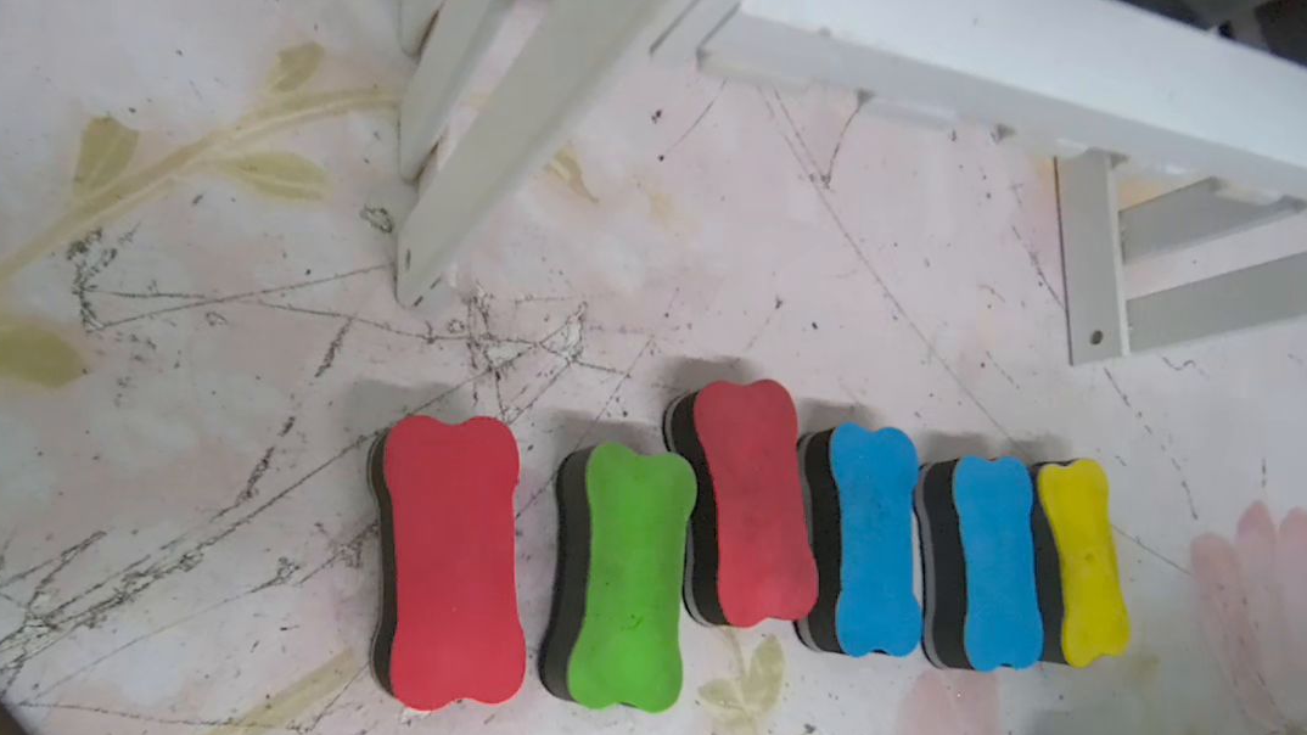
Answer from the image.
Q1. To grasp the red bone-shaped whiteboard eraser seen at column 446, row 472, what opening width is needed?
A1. 1.4 in

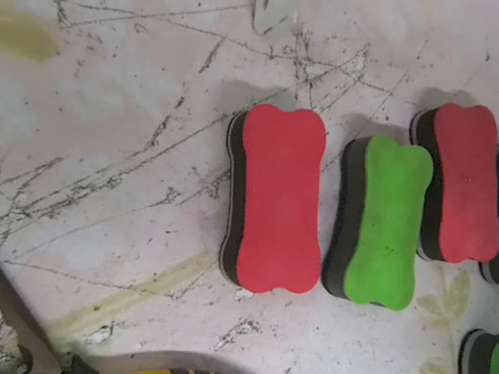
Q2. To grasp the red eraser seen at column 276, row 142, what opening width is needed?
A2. 1.4 in

